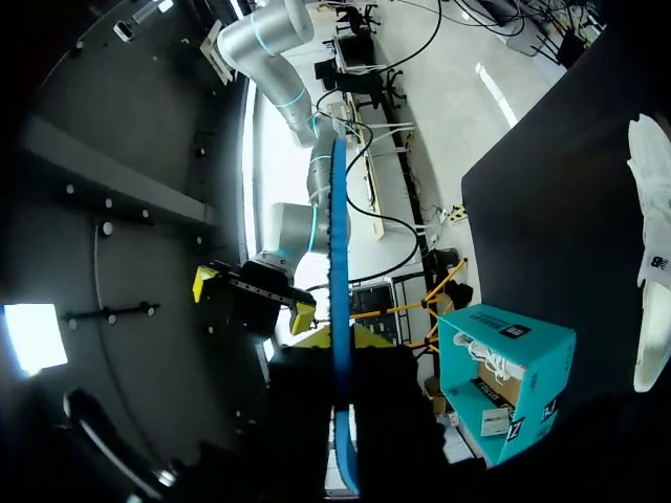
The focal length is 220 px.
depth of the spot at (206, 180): 3.00 m
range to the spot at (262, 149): 3.32 m
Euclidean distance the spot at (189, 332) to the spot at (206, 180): 2.35 m
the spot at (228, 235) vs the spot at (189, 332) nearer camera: The spot at (189, 332)
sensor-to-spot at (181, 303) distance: 2.28 m
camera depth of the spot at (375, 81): 2.50 m
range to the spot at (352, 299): 2.71 m
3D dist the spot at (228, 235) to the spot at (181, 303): 1.24 m
